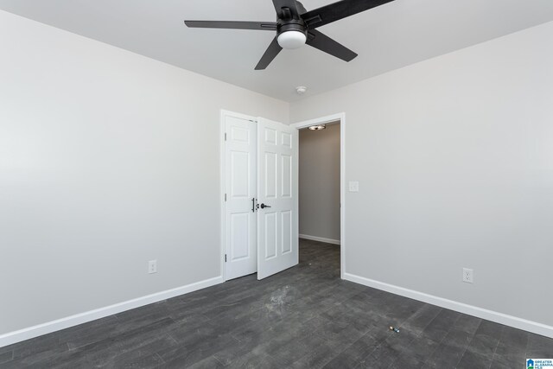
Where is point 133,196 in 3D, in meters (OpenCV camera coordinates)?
(-1.49, 0.13, 2.66)

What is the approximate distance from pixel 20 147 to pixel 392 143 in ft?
12.0

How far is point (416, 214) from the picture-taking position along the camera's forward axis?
9.50 ft

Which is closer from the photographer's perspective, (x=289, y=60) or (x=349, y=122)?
(x=289, y=60)

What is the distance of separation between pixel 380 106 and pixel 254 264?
2.71m

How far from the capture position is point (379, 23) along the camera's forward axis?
2148 millimetres

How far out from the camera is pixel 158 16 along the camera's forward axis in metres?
2.09

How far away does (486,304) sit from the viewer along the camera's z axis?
2422 millimetres

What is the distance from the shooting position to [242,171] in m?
3.56

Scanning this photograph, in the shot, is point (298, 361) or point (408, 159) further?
point (408, 159)

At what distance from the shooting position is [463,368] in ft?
5.75

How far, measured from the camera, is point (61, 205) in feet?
7.44

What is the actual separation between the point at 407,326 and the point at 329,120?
2.64 metres

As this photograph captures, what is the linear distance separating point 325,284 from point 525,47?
10.2ft

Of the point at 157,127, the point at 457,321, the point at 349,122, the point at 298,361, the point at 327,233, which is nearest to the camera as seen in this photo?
the point at 298,361

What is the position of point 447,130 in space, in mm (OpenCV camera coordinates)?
(1793, -563, 2688)

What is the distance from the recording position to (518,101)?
231cm

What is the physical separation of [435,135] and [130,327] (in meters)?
3.55

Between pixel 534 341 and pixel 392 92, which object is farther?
pixel 392 92

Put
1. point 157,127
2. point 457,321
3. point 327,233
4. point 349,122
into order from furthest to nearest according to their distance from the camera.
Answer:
point 327,233, point 349,122, point 157,127, point 457,321

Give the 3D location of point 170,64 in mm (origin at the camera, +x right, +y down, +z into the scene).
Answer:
(-1207, -1370, 2918)

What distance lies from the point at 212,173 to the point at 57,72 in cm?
174

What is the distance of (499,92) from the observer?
2395 millimetres
